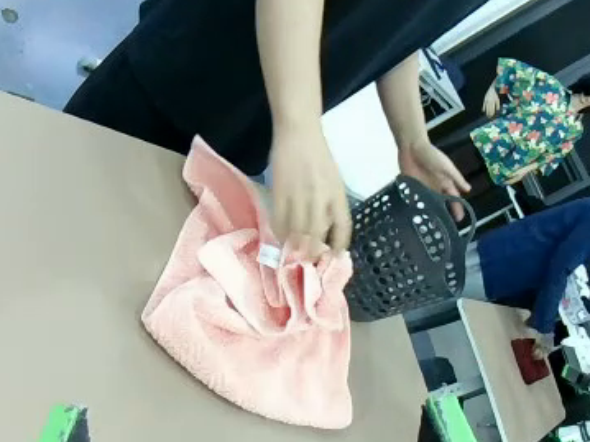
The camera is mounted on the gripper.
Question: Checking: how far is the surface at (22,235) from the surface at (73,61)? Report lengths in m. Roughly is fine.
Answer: 1.8 m

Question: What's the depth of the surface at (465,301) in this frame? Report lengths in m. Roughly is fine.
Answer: 2.1 m

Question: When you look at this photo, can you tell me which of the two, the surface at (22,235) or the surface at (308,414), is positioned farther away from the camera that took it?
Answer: the surface at (308,414)

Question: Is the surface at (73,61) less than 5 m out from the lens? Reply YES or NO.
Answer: YES

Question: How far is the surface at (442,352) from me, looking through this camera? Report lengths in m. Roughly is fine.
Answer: 2.7 m

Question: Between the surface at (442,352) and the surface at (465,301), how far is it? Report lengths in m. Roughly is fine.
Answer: 0.7 m

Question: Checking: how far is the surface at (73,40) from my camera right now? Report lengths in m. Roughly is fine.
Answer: 2.2 m

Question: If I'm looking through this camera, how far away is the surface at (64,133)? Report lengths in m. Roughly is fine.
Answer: 0.7 m

